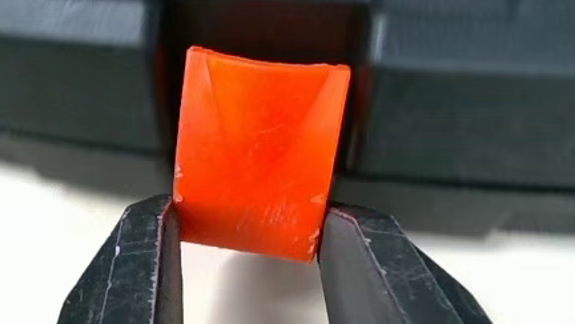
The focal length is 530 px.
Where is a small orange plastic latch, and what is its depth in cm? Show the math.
Pixel: (260, 123)
Edge pixels: (245, 250), (269, 63)
Apparent size = √((269 - 245)² + (250 - 63)²) = 189 px
True size ≈ 3.6 cm
Depth = focal length · true size / apparent size = 530 · 3.6 / 189 = 10.1 cm
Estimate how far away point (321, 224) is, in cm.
10.3
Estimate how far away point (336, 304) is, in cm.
9.5
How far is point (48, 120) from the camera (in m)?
0.111
